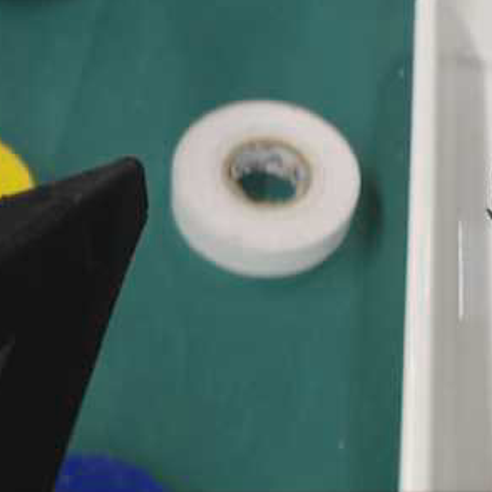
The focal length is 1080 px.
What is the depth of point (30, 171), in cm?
44.3
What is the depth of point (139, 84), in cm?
48.2
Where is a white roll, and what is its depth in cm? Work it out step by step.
Location: (251, 236)
Endpoints: (171, 189), (358, 189)
Apparent span = 358 - 171 = 187 px
Physical span ≈ 7.5 cm
Distance = focal length × physical span / apparent span = 1080 × 7.5 / 187 = 43.3 cm
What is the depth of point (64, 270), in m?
0.122
